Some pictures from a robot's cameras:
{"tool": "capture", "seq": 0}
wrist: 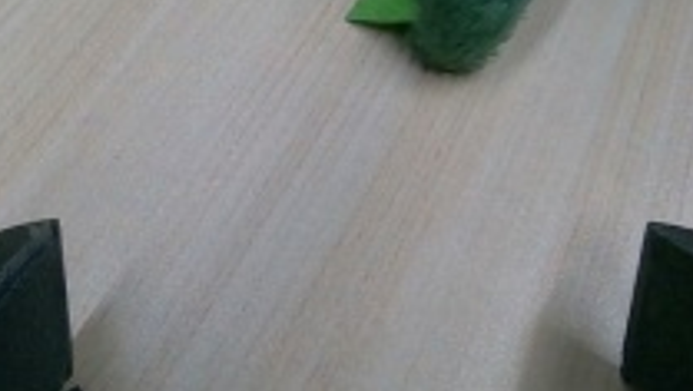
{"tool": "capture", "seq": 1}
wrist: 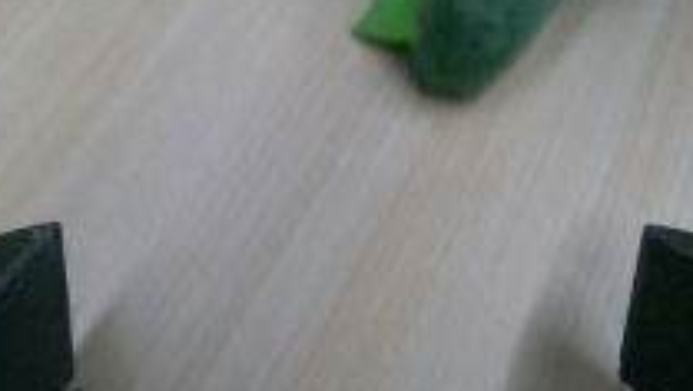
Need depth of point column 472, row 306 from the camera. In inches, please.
4.4

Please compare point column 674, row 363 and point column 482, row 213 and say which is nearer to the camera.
point column 674, row 363

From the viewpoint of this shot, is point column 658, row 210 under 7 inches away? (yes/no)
yes

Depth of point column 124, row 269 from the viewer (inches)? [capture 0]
4.2

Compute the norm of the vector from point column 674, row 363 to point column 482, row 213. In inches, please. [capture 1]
1.6

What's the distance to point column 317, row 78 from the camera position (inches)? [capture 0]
5.1

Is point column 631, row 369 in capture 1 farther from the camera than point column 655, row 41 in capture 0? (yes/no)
no

